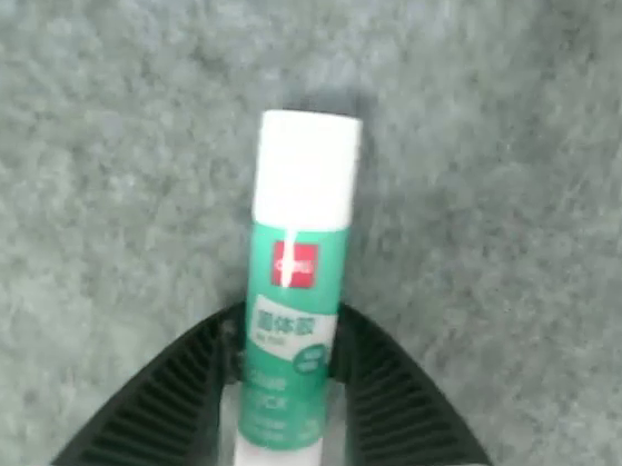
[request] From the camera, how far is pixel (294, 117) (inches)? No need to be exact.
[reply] 4 in, roughly.
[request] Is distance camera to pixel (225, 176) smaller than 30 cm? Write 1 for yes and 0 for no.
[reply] 1
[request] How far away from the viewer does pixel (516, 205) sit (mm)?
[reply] That's 122 mm.
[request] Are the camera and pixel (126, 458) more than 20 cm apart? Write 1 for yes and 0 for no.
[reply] 0
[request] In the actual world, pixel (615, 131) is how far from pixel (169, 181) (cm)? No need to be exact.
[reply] That's roughly 11 cm.
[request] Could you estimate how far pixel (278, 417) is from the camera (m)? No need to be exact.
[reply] The depth is 0.11 m.
